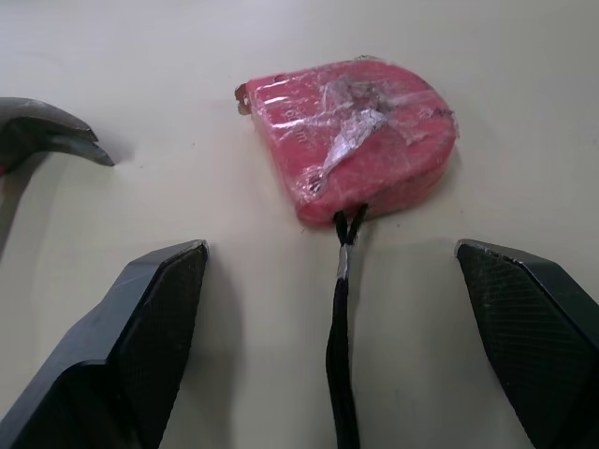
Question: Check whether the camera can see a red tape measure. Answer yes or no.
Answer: Yes

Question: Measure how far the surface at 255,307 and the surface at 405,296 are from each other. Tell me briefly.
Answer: Around 39 millimetres.

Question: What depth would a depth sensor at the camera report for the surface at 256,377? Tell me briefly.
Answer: Depth: 85 millimetres.

